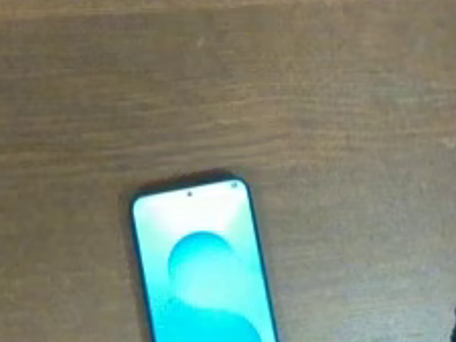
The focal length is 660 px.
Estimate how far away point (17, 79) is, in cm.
40.6
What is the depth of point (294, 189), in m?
0.423
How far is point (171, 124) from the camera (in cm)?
41.7
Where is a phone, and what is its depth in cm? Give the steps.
Position in the image: (209, 304)
Edge pixels: (153, 327), (269, 307)
Size in pixels = √((269 - 153)² + (327 - 307)²) = 118 px
Real size ≈ 7.2 cm
Depth = focal length × real size / size in pixels = 660 × 7.2 / 118 = 40.3 cm
